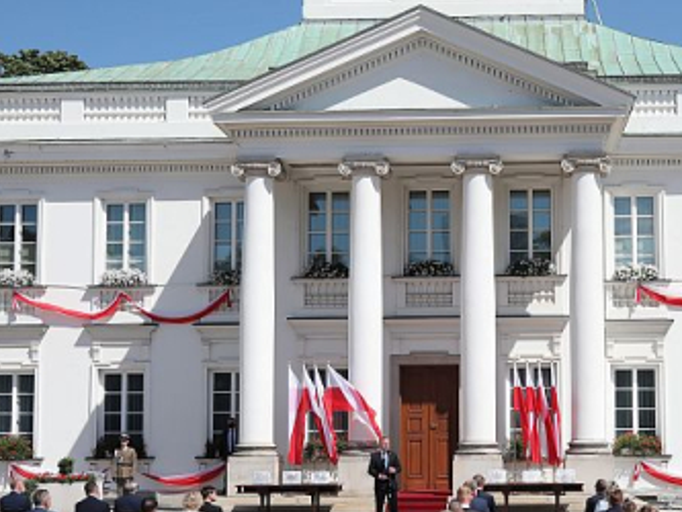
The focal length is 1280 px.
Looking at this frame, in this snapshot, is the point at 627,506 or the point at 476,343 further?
the point at 476,343

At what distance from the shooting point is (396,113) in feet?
97.3

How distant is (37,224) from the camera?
33.7 meters

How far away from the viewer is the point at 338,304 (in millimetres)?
31458

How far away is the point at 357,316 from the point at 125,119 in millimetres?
8647

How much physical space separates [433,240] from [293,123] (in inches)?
183

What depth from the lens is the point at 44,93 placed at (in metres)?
34.1

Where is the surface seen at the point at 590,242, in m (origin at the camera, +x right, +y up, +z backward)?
(5.70, 0.31, -28.97)

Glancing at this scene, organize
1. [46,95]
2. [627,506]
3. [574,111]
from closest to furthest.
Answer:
[627,506]
[574,111]
[46,95]

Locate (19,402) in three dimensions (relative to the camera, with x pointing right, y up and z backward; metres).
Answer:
(-8.04, -3.71, -33.38)

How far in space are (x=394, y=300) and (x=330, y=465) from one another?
15.6ft

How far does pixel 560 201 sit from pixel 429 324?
4418 millimetres

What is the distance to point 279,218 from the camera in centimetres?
3170

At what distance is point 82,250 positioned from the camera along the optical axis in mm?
33431

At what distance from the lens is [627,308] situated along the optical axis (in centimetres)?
3112

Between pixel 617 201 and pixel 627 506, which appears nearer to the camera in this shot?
pixel 627 506

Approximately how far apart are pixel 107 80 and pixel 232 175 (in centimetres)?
465

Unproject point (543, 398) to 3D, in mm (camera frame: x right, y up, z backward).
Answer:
(4586, -3227, -28768)

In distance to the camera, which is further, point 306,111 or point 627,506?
point 306,111

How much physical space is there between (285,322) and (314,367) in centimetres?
134

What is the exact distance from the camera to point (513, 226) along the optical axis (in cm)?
3158

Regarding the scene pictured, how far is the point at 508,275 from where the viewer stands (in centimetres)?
3094

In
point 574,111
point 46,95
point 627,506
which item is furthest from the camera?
point 46,95
